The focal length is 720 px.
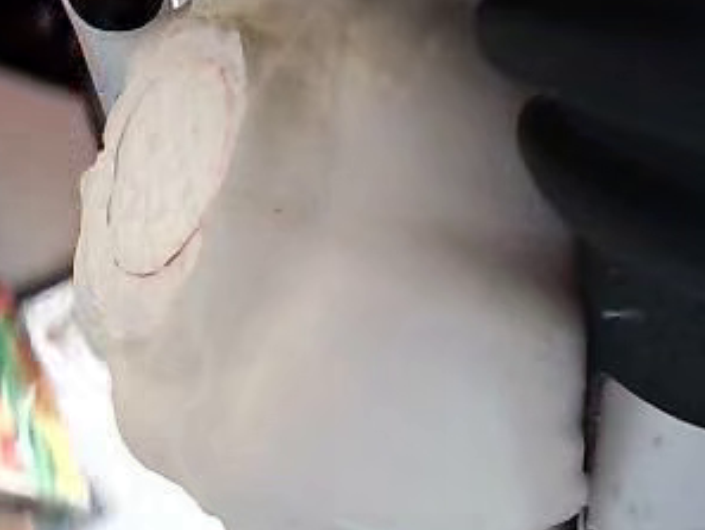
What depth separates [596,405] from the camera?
0.282 feet

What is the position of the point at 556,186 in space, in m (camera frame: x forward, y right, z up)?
(0.072, 0.020, 0.008)

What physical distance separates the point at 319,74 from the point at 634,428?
0.179 ft

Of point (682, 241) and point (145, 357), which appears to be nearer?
point (682, 241)

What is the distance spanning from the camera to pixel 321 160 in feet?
0.27

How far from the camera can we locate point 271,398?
3.27 inches

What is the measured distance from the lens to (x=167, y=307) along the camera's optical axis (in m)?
0.09

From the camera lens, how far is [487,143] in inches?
3.17

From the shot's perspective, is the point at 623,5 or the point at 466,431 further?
the point at 466,431

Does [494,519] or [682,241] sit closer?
[682,241]

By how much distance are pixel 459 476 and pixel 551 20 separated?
5.2cm

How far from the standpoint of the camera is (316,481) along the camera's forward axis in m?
0.08

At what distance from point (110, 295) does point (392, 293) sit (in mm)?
40

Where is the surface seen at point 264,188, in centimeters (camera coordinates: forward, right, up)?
(8.3, -1.0, 0.8)

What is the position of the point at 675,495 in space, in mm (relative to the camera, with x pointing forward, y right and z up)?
(84, 39, -28)

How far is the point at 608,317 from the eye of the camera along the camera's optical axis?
80 mm

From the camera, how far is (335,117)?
0.270 feet

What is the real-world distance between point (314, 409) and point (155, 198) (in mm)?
34

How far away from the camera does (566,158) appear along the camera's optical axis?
0.233 ft

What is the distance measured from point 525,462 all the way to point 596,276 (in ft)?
0.08
